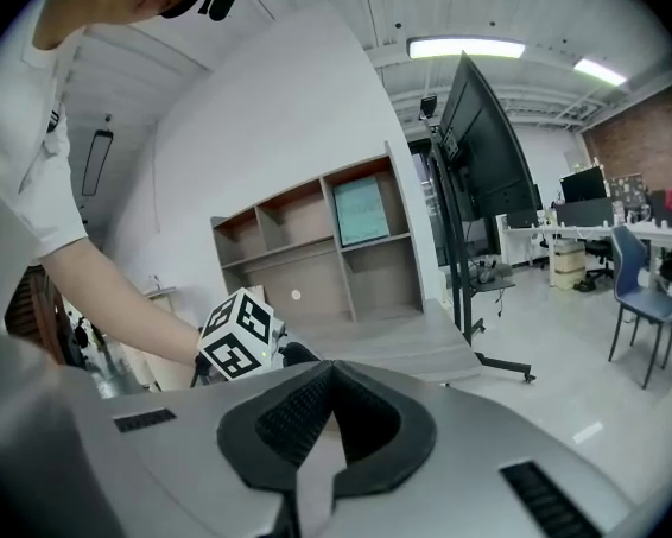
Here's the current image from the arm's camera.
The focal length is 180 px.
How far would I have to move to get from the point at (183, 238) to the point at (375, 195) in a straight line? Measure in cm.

133.9 cm

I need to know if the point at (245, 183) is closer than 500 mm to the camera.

no

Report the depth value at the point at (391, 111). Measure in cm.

60.0 cm

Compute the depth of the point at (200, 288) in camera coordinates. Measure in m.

1.084 m

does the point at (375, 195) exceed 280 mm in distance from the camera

yes

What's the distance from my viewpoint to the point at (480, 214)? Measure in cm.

80.7 cm

